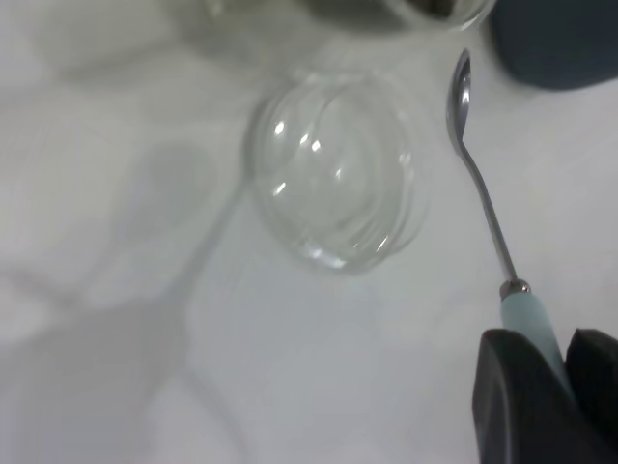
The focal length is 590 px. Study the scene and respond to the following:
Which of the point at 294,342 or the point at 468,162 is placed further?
the point at 468,162

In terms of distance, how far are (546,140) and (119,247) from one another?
29.7 centimetres

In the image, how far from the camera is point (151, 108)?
0.210 m

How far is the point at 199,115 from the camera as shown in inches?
8.73

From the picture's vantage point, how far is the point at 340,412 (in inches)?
10.56

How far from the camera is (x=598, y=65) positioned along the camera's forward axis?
0.317 metres

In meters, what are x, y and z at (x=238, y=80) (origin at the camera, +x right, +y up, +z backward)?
(-0.030, 0.062, -0.233)

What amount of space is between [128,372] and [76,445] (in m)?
0.027

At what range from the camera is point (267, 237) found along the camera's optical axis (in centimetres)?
24.0

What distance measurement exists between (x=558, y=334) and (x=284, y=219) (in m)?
0.248

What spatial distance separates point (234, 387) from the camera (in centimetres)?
23.1

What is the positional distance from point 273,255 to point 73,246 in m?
0.079

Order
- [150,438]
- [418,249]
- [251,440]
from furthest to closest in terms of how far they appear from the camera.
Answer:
[418,249] > [251,440] > [150,438]

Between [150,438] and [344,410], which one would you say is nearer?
[150,438]

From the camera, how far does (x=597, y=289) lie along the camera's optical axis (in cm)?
44.0

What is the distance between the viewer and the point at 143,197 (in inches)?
8.14

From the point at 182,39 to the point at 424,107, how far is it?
139 millimetres

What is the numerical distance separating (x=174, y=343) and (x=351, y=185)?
0.108 m

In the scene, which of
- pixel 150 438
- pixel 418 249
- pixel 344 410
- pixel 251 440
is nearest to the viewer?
pixel 150 438

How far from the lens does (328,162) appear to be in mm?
262

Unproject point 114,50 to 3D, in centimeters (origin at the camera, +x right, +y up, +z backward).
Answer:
(-6.8, 6.4, -20.2)

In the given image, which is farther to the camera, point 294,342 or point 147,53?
point 294,342

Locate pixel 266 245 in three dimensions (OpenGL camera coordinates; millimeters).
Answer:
(-20, -2, -240)
